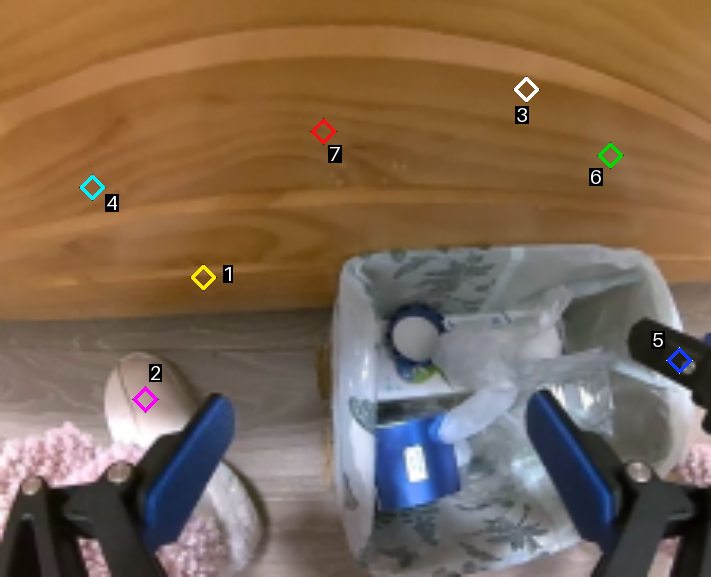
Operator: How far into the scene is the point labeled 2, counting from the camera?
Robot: 30.4 cm.
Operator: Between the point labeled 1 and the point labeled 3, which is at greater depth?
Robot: The point labeled 1.
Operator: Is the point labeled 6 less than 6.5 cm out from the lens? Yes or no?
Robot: No.
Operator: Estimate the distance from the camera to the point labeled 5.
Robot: 9.3 cm.
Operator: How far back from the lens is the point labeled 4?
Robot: 12.0 cm.
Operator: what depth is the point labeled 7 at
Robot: 11.5 cm.
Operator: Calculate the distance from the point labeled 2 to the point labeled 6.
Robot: 40.3 cm.
